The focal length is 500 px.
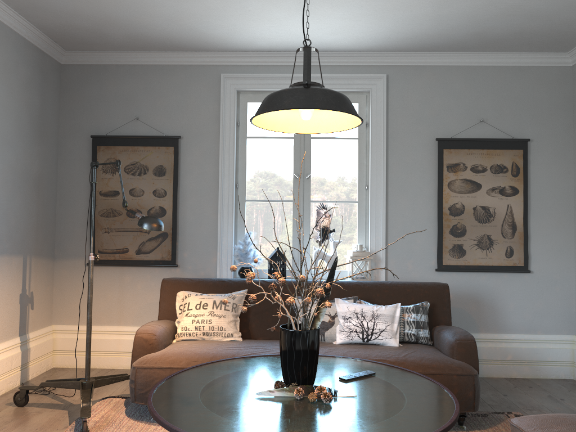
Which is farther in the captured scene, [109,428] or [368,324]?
[368,324]

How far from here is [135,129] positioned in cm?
439

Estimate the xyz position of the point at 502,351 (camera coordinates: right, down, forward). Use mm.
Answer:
(1792, 1161, 4165)

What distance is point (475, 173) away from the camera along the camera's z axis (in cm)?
424

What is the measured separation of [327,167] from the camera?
14.3 ft

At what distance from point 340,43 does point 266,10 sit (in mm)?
819

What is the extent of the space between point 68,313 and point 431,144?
3467 mm

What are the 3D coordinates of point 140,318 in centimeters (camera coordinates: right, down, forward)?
(-127, 92, 431)

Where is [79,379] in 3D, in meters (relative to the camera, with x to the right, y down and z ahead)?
(-1.38, 1.10, 3.28)

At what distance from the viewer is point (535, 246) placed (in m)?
4.24

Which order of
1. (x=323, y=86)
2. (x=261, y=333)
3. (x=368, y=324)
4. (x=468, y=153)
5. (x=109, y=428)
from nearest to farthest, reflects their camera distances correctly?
(x=323, y=86)
(x=109, y=428)
(x=368, y=324)
(x=261, y=333)
(x=468, y=153)

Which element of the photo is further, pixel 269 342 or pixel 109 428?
pixel 269 342

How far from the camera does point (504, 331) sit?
4215 millimetres

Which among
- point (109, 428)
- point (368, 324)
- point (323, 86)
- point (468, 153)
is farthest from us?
point (468, 153)

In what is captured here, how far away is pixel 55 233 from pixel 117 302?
815 millimetres

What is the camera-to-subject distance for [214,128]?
437cm

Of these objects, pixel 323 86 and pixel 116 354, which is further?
pixel 116 354

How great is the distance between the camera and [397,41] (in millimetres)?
4042

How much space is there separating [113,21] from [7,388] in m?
2.80

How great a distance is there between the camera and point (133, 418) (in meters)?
3.04

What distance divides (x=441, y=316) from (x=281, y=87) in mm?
2307

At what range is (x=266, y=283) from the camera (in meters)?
3.71

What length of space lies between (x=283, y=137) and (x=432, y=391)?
272 centimetres
